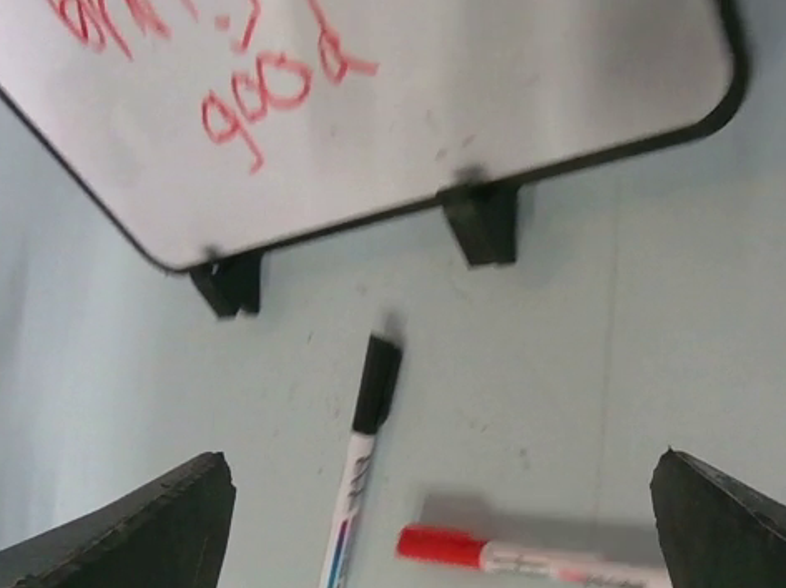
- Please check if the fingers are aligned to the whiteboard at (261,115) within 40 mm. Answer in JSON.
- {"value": false}
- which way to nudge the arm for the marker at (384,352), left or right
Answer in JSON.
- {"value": "left"}
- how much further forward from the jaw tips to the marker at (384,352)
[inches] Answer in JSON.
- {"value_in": 4.5}
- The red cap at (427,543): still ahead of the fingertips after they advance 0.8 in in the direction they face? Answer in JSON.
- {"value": true}
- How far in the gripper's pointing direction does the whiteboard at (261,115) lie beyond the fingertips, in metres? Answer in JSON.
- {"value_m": 0.164}
